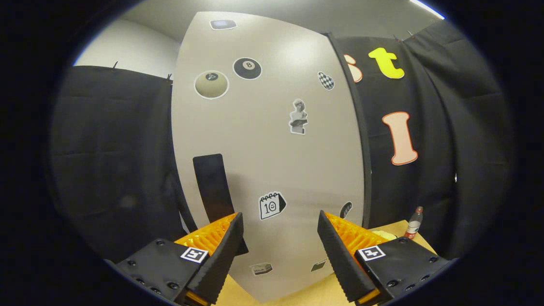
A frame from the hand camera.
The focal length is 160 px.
Estimate how far from the lens pixel (416, 164) is. -> about 22.7 inches
Estimate how far from the lens pixel (213, 253) is. -> about 2.9 inches
Estimate how far from the lens pixel (376, 199) is. -> about 26.6 inches
Estimate how far from the lens pixel (390, 167) is. -> about 25.4 inches
